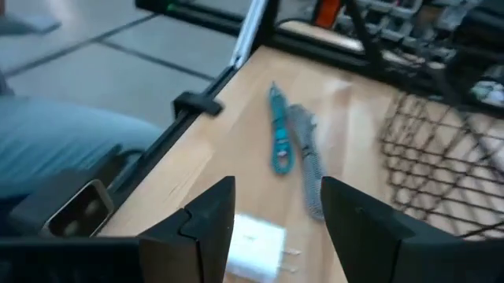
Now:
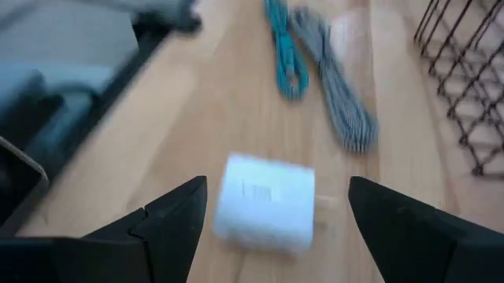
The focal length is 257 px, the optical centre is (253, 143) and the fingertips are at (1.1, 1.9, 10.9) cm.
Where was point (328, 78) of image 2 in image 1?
[308, 163]
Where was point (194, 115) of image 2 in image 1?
[209, 178]
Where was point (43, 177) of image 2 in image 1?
[110, 210]
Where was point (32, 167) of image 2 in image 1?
[107, 203]
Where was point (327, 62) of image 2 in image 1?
[309, 149]
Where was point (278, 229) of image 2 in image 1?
[257, 266]
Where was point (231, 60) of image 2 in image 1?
[241, 140]
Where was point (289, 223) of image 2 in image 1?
[263, 261]
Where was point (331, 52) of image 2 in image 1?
[313, 142]
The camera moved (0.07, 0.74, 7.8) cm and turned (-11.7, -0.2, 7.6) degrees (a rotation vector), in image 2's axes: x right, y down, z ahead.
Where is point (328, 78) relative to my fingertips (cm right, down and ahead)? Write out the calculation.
Same point in image 1: (308, 163)
Lens distortion: small
Corrected for the turn = (308, 163) rotated by (11.7, 0.2, -7.6) degrees = (308, 103)
Shift in y = 103 − 78 = 25 px
Pixels from centre = 103 − 143 = -40 px
Depth = (focal length × move down − pixels from centre × move ahead) ÷ shift = (257 × 0.74 − (-40) × 7.8) ÷ 25 = (190.18 − (-312)) ÷ 25 = 502.18 ÷ 25 = 20.1 cm
Right of the camera = (x − centre x) × depth ÷ focal length = (328 − 253) × 20.1 ÷ 257 = 5.9 cm
Down from the camera = (y − centre y) × depth ÷ focal length = (78 − 143) × 20.1 ÷ 257 = -5.1 cm
From the fingertips = (right, down, depth) − fingertips = (5.9, -5.1, 20.1) − (1.1, 1.9, 10.9) = (4.8, -7.0, 9.2) cm
Would the fingertips close on that exact spot? no
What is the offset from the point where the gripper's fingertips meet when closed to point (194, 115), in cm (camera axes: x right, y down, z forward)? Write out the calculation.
Same point in image 1: (209, 178)
Lens distortion: small
Corrected for the turn = (209, 178) rotated by (11.7, 0.2, -7.6) degrees = (212, 131)
Shift in x = 212 − 194 = 18 px
Pixels from centre = 212 − 253 = -41 px
Depth = (focal length × move right − pixels from centre × move ahead) ÷ shift = (257 × 0.07 − (-41) × 7.8) ÷ 18 = (17.99 − (-319.8)) ÷ 18 = 337.79 ÷ 18 = 18.8 cm
Right of the camera = (x − centre x) × depth ÷ focal length = (194 − 253) × 18.8 ÷ 257 = -4.3 cm
Down from the camera = (y − centre y) × depth ÷ focal length = (115 − 143) × 18.8 ÷ 257 = -2.0 cm
From the fingertips = (right, down, depth) − fingertips = (-4.3, -2.0, 18.8) − (1.1, 1.9, 10.9) = (-5.4, -3.9, 7.9) cm
Would the fingertips close on that exact spot? no
